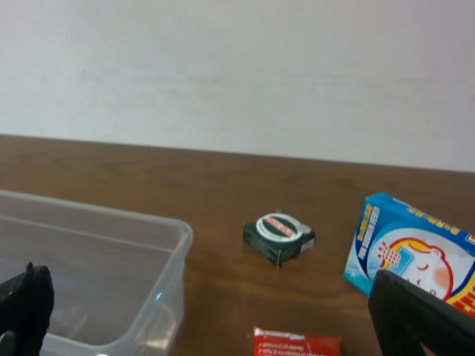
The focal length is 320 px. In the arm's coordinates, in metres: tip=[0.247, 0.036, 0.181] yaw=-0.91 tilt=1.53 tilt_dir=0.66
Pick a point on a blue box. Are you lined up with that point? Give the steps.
Blue box: pixel (474, 275)
Spot straight below the gripper: below the picture
Gap right in the picture ~ 0.191 m
Gap up in the picture ~ 0.112 m
Picture right, in the arm's axes = (cos(yaw), sin(yaw)) = (cos(-0.91), sin(-0.91)) = (0.614, -0.790)
Picture up, in the arm's axes = (-sin(yaw), cos(yaw)) = (0.790, 0.614)
Move = gap right * picture right + gap up * picture up = 0.191 * (0.614, -0.790) + 0.112 * (0.790, 0.614) = (0.206, -0.082) m
Target = tip + move = (0.247, 0.036) + (0.206, -0.082) = (0.453, -0.046) m
Length of the move = sqrt(0.206**2 + (-0.082)**2) = 0.222 m
Lined up (within 0.02 m)? 0.222 >= 0.02, so no
